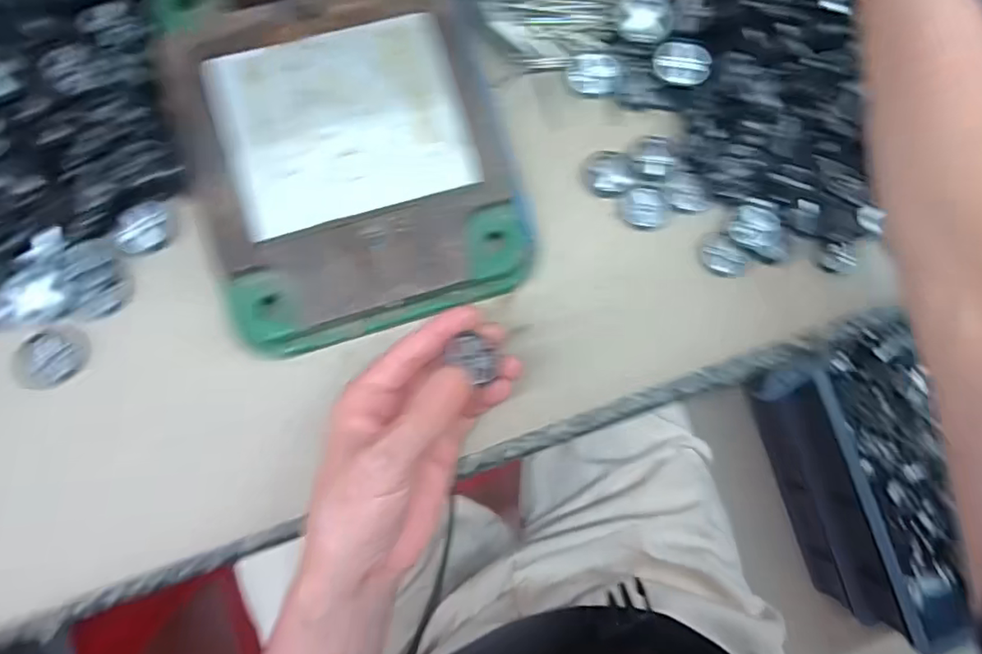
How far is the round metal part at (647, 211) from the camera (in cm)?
34.4
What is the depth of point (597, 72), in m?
0.344
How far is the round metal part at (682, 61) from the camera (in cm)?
34.4
